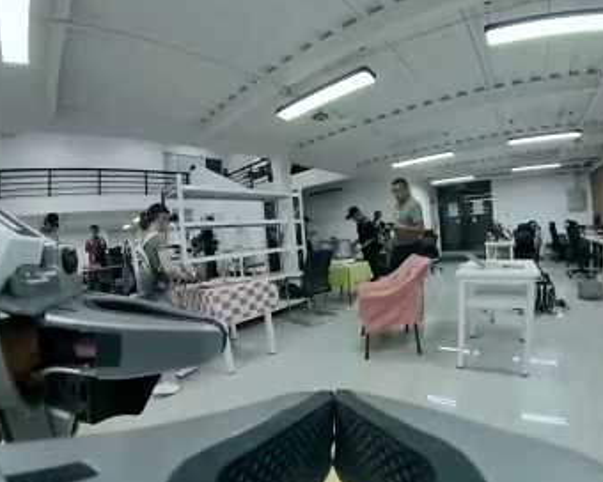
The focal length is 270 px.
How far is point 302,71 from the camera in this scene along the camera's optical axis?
228.3 cm

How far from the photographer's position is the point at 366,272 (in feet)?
14.053

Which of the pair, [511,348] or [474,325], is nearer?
[511,348]

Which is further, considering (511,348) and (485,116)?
(485,116)

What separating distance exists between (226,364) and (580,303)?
4.366m

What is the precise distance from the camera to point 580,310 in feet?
7.078

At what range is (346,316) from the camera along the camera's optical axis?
3.559 metres

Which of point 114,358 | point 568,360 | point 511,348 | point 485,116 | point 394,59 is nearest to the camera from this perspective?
point 114,358

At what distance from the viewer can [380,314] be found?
221.7 centimetres

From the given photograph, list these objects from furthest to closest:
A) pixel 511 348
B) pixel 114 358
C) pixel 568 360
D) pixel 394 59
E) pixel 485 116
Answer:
pixel 485 116, pixel 394 59, pixel 511 348, pixel 568 360, pixel 114 358

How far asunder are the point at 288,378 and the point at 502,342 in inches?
79.66

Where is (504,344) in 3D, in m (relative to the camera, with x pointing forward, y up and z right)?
(1.945, -0.963, 1.871)

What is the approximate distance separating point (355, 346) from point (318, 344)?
1.310ft

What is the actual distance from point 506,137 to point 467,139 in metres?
0.759

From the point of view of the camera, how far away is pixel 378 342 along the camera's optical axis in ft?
8.324

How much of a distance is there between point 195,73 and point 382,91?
2147 millimetres

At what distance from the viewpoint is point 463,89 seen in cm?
278.3

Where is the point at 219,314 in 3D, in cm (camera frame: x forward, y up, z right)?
(218.9, -61.0, -70.3)

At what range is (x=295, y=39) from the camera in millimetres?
2087

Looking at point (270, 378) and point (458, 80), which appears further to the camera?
point (458, 80)

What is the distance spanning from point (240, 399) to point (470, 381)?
1.712 m

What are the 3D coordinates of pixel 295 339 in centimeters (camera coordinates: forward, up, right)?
(291.3, -111.0, -8.7)

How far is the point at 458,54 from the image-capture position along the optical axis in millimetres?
2116
